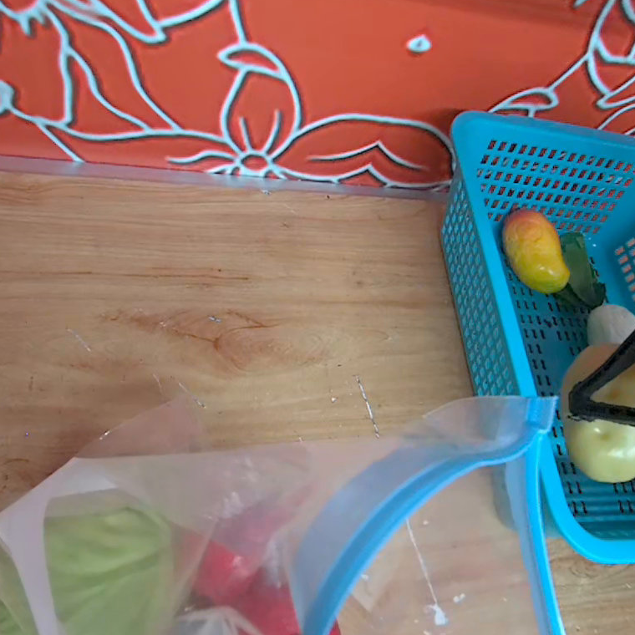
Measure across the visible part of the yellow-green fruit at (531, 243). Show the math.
Physical size ≈ 7.9 cm
Edge pixels: (521, 210), (546, 293)
Apparent size = √((546 − 521)² + (293 − 210)²) = 87 px
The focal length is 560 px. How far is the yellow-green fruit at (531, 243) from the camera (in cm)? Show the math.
Distance = focal length × physical size ÷ apparent size = 560 × 7.9 ÷ 87 = 50.9 cm
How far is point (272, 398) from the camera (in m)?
0.439
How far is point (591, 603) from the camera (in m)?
0.428
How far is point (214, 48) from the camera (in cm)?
44.8
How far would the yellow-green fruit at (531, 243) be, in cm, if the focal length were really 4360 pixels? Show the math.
Distance = focal length × physical size ÷ apparent size = 4360 × 7.9 ÷ 87 = 395.9 cm
